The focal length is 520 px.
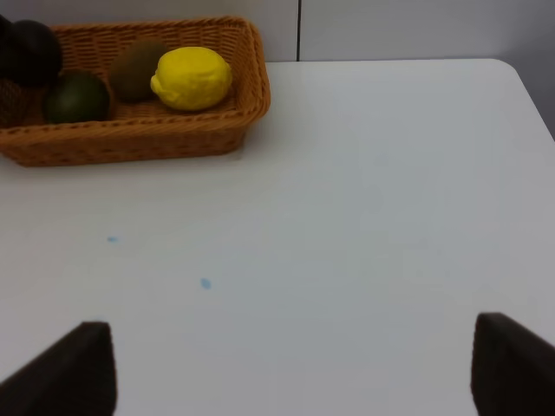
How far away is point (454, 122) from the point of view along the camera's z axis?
59.1 centimetres

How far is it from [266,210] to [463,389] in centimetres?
22.8

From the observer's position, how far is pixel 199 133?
496 mm

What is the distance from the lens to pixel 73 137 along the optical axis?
0.471m

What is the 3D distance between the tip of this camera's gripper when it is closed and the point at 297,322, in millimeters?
304

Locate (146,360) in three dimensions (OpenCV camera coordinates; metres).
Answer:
(-0.098, 0.112, 0.398)

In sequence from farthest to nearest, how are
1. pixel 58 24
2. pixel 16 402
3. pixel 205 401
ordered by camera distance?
pixel 58 24, pixel 205 401, pixel 16 402

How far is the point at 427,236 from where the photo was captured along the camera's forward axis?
1.570 feet

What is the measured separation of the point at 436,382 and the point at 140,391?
216 millimetres

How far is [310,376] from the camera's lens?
15.29 inches

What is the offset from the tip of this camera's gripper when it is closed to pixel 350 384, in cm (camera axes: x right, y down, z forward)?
(5.0, 9.5, 26.5)

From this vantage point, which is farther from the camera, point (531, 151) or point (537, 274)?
point (531, 151)

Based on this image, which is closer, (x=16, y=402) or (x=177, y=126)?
(x=16, y=402)

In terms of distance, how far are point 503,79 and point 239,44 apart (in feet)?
1.067

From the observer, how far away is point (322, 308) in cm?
42.7

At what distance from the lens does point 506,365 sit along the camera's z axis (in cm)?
11.0

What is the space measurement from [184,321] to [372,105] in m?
0.343

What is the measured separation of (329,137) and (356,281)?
7.55 inches

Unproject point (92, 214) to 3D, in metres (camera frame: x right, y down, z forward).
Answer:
(-0.174, 0.002, 0.499)

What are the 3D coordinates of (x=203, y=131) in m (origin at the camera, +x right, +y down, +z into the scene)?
(-0.068, -0.076, 0.491)

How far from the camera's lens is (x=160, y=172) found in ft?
1.765

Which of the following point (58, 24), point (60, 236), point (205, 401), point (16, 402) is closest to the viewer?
point (16, 402)

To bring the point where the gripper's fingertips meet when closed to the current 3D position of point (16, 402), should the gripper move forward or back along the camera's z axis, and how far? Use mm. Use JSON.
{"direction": "back", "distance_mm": 33}

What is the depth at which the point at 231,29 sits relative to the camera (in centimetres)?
60.7

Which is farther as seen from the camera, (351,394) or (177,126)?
(177,126)

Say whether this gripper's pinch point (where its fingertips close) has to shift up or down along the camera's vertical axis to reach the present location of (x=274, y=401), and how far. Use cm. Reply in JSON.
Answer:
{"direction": "down", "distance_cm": 10.5}

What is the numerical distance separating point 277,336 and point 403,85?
1.229 ft
